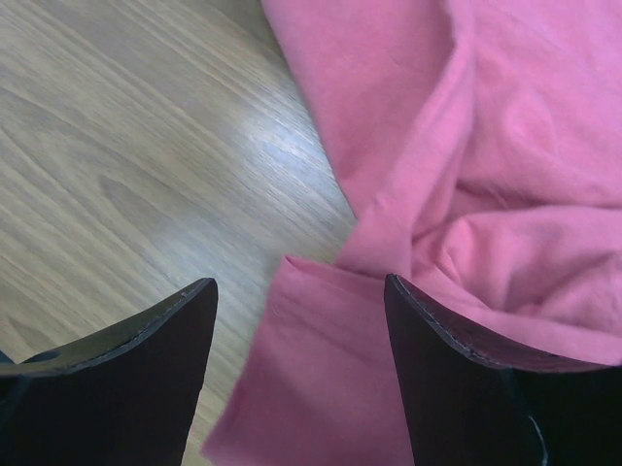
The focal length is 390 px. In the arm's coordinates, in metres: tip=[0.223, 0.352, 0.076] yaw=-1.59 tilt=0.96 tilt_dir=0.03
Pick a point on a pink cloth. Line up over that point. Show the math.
Pink cloth: at (467, 116)
Going straight down, the gripper lands at: (304, 283)
Gap right in the picture ≈ 0.072 m
Gap up in the picture ≈ 0.071 m
Picture right, in the arm's axes = (cos(yaw), sin(yaw)) = (cos(-1.59), sin(-1.59)) = (-0.019, -1.000)
Picture up, in the arm's axes = (-sin(yaw), cos(yaw)) = (1.000, -0.019)
Move = gap right × picture right + gap up × picture up = 0.072 × (-0.019, -1.000) + 0.071 × (1.000, -0.019) = (0.070, -0.073) m
Goal = tip + move = (0.223, 0.352) + (0.070, -0.073) = (0.293, 0.279) m
Length of the move = √(0.070² + (-0.073)²) = 0.101 m
Lined up before moving (within 0.02 m)? 0.101 ≥ 0.02, so no
